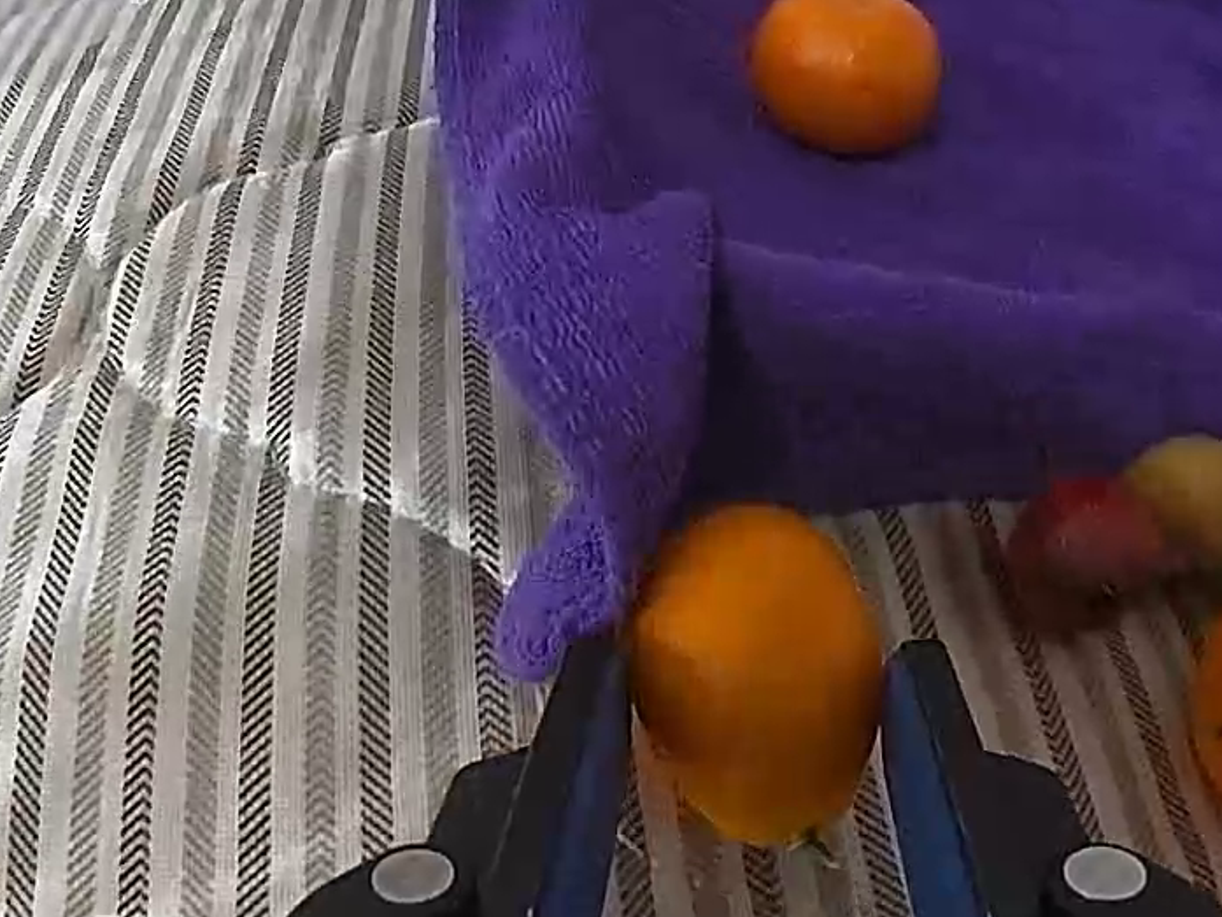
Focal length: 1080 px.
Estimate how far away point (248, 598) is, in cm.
13.5
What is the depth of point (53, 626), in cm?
12.3
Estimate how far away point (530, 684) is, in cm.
13.7
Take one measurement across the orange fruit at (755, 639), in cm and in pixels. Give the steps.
Real size ≈ 4.1 cm
Edges: (746, 505), (769, 847)
Apparent size = √((769 − 746)² + (847 − 505)²) = 343 px
